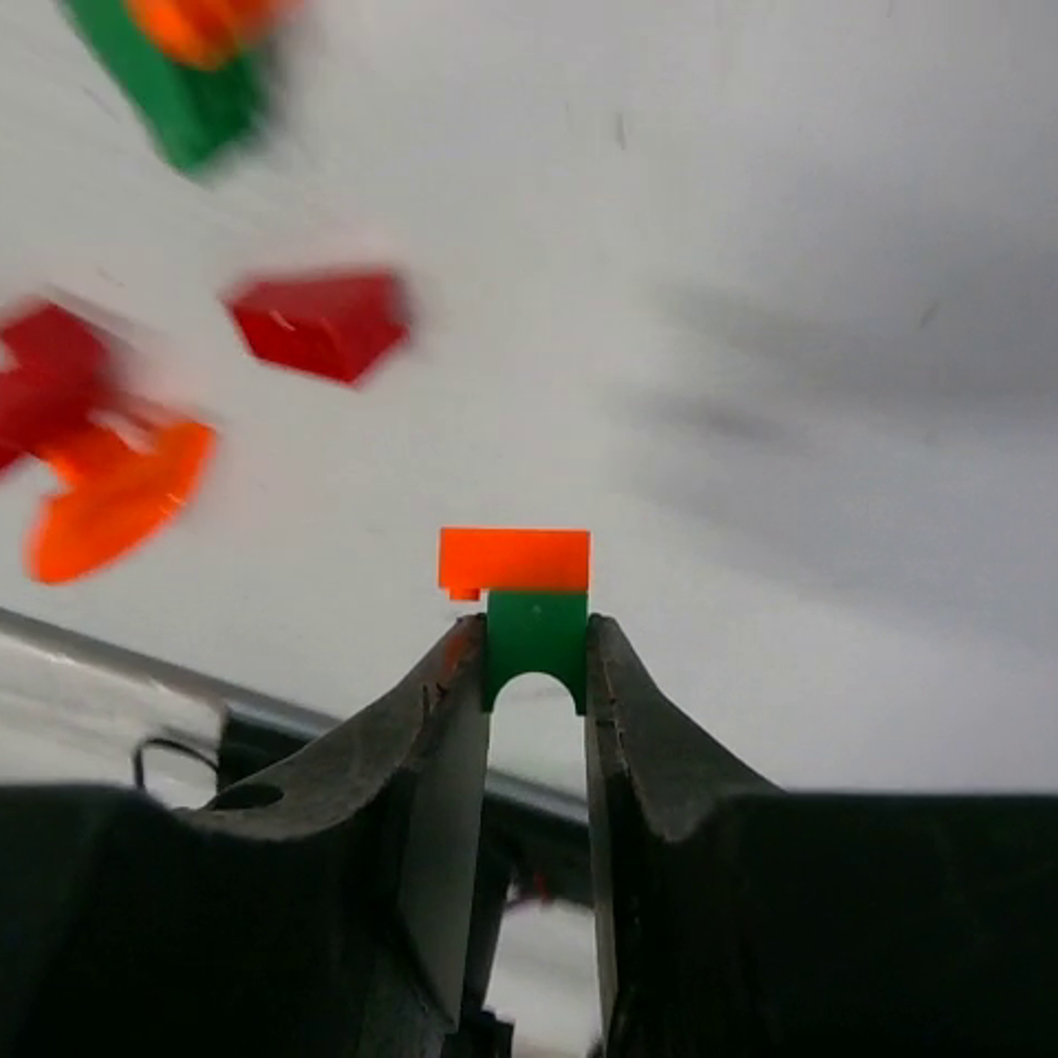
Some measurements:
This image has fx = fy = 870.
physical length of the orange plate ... 2.4 cm
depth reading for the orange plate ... 14.0 cm
